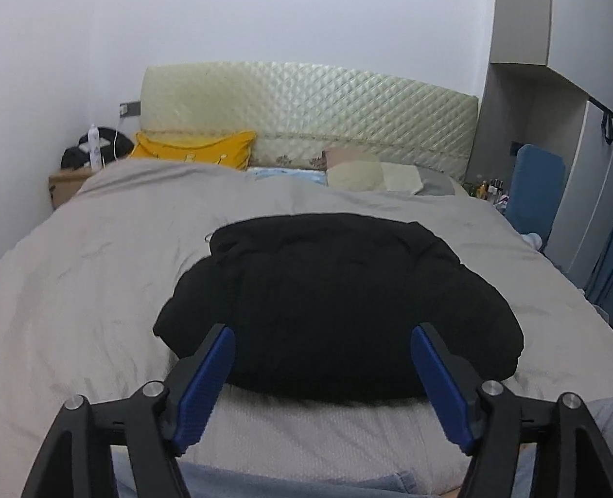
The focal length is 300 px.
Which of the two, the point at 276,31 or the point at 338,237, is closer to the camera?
the point at 338,237

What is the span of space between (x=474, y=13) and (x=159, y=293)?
6.327 feet

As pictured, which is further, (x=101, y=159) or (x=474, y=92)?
(x=474, y=92)

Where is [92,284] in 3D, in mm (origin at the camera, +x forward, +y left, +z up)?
(539, 482, -80)

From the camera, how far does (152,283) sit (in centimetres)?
57.5

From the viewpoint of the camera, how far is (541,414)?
0.188 ft

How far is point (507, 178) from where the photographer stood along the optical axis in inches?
58.44

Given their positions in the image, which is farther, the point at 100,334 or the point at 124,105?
the point at 124,105

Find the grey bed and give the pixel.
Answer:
[61, 278]

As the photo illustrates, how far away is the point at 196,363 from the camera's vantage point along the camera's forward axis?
87mm

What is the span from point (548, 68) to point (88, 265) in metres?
1.778

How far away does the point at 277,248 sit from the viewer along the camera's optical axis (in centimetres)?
48.5

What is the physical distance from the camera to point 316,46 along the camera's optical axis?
123.1 centimetres

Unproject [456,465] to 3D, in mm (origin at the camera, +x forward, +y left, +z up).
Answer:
(287, -198, -297)

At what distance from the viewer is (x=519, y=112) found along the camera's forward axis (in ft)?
4.199

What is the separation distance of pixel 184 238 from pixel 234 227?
261 mm

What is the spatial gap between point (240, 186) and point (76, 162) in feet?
3.325

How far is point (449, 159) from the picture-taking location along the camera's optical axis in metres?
1.419
